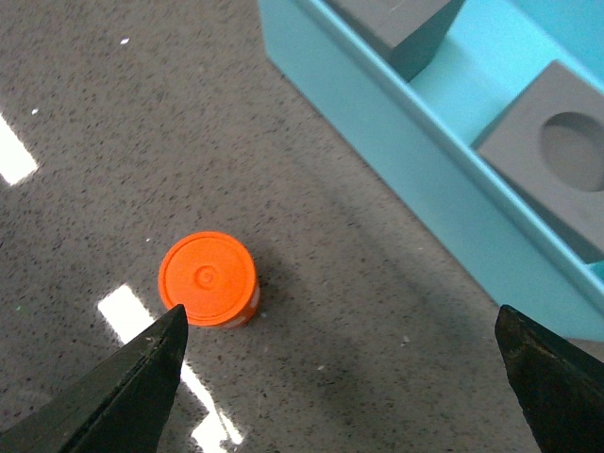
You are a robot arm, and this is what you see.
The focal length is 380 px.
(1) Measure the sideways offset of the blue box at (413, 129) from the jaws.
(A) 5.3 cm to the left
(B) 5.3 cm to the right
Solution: B
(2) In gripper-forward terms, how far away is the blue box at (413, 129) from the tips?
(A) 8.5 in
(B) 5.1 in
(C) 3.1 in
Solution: B
